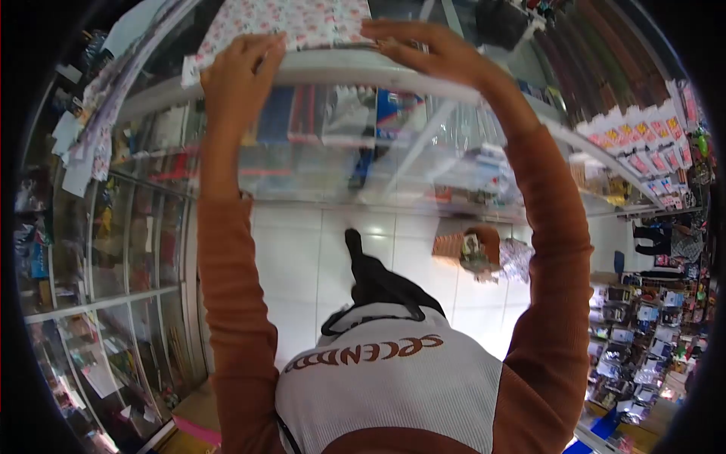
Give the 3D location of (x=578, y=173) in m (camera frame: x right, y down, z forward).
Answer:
(0.619, -0.179, 0.457)

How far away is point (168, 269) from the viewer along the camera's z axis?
36.59 inches

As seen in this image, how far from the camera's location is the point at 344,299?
1231 mm

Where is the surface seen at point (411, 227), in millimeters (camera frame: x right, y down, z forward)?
(257, -41, 1370)

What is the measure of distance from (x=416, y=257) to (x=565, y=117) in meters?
1.113

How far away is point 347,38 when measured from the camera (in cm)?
18.5

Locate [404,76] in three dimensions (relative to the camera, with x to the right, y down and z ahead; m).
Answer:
(0.038, -0.167, 0.202)

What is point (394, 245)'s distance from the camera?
4.343 feet

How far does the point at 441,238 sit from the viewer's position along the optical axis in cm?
125.2

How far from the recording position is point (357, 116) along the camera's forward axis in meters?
0.382

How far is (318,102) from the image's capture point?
0.384 meters

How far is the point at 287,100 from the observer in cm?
36.8

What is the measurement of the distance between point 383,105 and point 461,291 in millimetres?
1194

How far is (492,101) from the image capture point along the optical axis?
18.5cm
